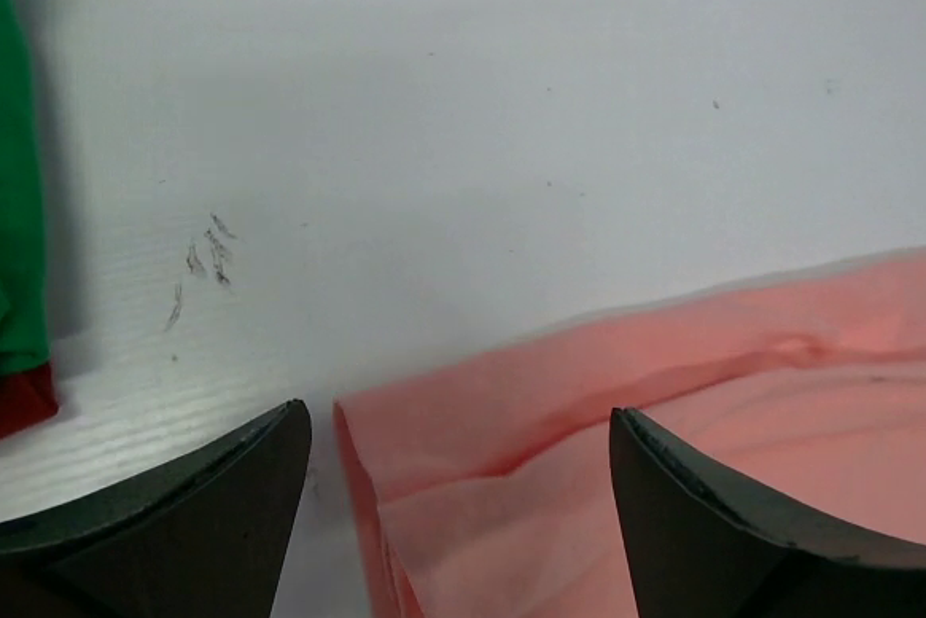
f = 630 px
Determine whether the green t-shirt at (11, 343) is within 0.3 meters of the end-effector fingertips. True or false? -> true
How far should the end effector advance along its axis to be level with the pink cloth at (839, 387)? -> 95 millimeters
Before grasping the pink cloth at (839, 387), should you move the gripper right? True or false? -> true
